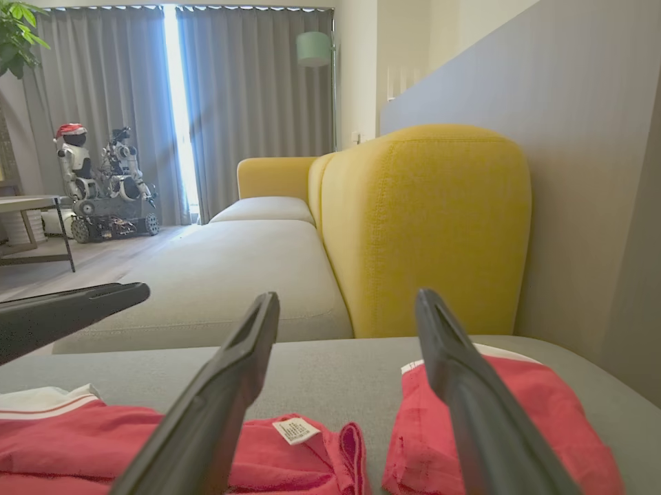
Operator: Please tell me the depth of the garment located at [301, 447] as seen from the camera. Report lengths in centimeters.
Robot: 24.3
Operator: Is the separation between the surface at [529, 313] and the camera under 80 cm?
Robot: Yep.
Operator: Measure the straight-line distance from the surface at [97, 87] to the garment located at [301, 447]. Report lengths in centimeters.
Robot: 426.8
